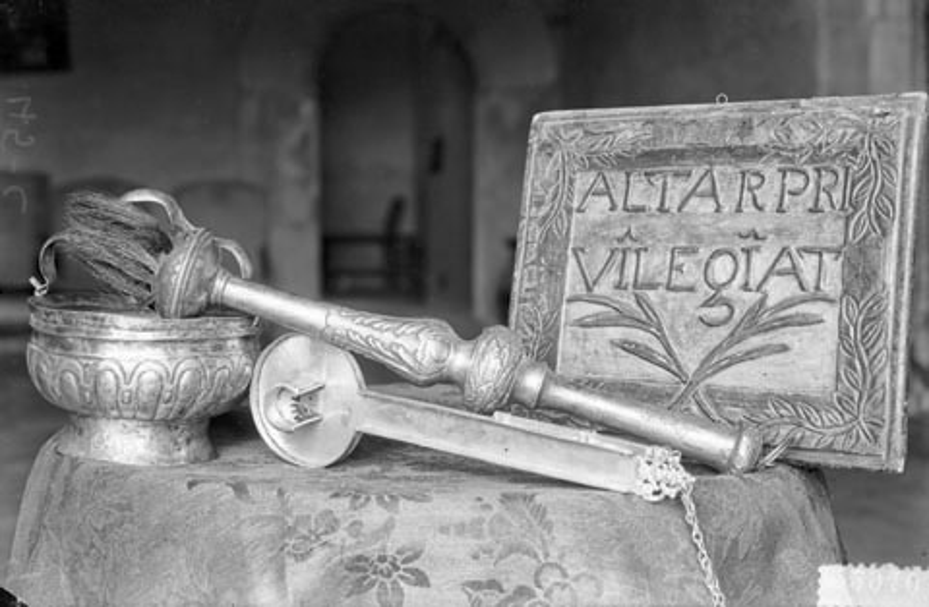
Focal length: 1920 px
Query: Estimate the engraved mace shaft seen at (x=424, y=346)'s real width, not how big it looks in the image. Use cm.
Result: 4.2 cm
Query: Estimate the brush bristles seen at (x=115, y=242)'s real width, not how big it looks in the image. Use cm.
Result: 5.7 cm
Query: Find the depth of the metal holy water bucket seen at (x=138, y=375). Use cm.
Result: 127.5 cm
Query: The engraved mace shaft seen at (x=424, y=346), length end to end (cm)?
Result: 49.7 cm
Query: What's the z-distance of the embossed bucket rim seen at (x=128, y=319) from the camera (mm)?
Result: 1273 mm
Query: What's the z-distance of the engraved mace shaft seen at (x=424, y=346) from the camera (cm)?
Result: 127.8 cm
